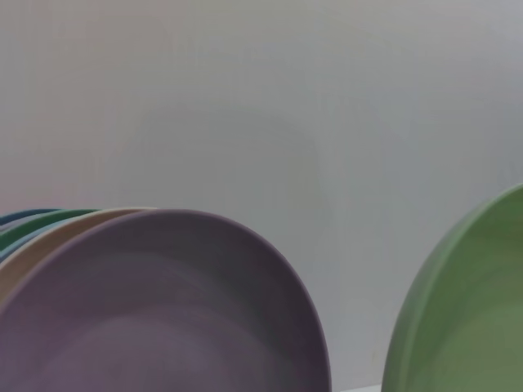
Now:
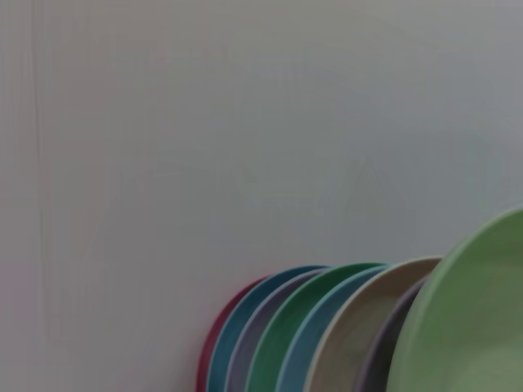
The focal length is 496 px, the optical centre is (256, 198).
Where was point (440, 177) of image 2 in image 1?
[227, 149]
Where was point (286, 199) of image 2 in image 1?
[57, 138]
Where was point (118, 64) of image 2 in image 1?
out of view
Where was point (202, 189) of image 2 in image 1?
out of view
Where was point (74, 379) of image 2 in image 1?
out of view
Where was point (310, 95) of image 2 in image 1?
[108, 32]
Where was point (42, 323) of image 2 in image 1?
out of view
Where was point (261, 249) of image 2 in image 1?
[15, 186]
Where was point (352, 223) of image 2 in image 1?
[128, 177]
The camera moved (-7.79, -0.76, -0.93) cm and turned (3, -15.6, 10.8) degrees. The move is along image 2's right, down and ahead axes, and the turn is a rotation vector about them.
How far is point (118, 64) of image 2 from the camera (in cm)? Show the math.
Match in image 1: out of view, so can't triangulate
Estimated depth ≈ 43.2 cm
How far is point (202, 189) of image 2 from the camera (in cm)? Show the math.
Match in image 1: out of view, so can't triangulate
Estimated depth ≈ 43.8 cm
